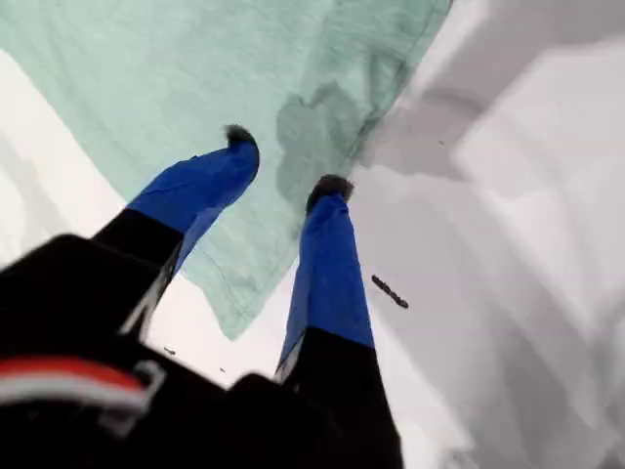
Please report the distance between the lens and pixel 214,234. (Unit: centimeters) That's 31.2 centimeters.
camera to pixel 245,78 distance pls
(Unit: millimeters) 256 millimeters or so.
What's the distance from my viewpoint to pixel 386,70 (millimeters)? It's about 197 millimeters away.
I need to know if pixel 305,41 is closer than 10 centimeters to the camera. No.
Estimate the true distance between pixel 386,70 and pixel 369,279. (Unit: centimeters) Roughly 9.6 centimeters.
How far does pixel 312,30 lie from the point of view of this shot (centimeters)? Approximately 21.7 centimeters.
